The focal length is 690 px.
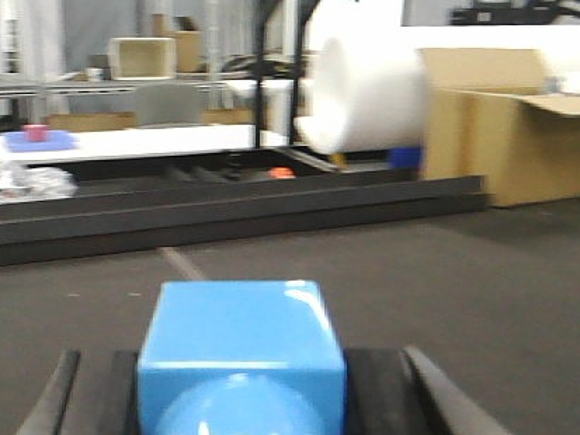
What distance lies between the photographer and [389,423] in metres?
0.097

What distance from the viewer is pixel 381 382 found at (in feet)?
0.343

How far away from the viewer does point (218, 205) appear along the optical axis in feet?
4.202

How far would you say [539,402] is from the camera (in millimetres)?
815

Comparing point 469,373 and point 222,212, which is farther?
point 222,212

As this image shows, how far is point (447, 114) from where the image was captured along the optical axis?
155.6cm

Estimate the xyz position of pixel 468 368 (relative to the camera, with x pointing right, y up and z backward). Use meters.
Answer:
(0.223, -0.190, -0.898)

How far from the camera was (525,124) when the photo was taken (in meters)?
1.463

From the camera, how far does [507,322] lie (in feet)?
3.310

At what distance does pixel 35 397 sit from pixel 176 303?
73.9 cm

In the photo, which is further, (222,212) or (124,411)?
(222,212)

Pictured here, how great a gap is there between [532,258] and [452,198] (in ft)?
0.875

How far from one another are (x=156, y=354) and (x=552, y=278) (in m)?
1.155

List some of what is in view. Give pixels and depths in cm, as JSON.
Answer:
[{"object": "blue block", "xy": [240, 347], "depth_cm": 10.3}]

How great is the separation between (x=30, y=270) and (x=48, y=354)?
0.302 m

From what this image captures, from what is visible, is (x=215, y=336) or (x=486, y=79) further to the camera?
(x=486, y=79)

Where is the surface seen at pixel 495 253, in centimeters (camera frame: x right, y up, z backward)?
(36.2, -6.4, -126.9)

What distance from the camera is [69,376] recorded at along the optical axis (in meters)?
0.103
